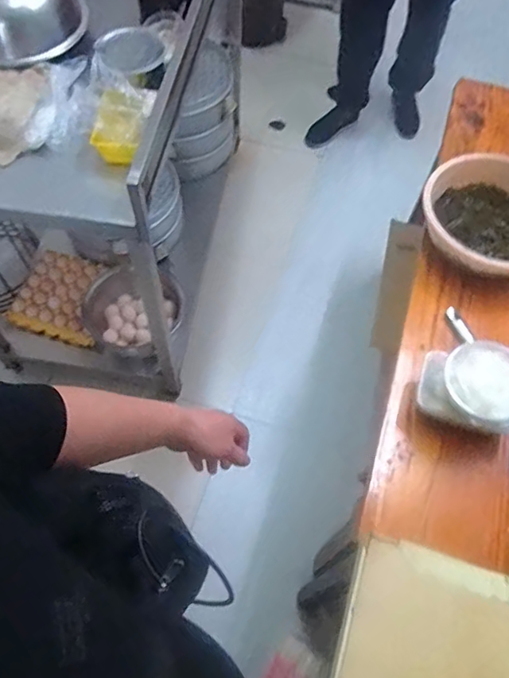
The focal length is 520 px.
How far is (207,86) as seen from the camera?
175.2 cm

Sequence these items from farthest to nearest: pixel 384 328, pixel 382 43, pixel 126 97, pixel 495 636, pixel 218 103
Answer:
pixel 382 43 > pixel 218 103 > pixel 384 328 > pixel 126 97 > pixel 495 636

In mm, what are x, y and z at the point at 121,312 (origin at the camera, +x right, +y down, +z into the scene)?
(-398, -73, 1559)

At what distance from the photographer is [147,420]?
1.840ft

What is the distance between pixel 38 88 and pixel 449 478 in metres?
1.11

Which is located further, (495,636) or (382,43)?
(382,43)

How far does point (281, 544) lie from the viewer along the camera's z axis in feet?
4.91

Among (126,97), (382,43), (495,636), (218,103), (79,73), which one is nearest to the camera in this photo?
(495,636)

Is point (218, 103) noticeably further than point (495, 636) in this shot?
Yes

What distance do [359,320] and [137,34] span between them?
108.3 centimetres

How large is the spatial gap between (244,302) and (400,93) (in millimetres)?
1137

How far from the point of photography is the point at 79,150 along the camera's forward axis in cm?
104.8

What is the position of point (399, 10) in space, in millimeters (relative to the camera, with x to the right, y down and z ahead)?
(534, -1205, 2073)

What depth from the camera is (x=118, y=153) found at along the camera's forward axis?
1.02 m

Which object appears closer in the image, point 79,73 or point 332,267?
point 79,73

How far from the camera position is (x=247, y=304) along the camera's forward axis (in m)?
1.93

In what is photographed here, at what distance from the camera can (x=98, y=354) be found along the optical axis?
156.9cm

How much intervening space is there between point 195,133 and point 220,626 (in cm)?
154.0

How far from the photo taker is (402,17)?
2095 millimetres

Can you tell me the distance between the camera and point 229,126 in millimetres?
1947

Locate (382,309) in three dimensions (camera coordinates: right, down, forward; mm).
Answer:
(388, -83, 1617)

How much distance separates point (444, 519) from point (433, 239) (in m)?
0.53

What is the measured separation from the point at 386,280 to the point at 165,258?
2.319ft
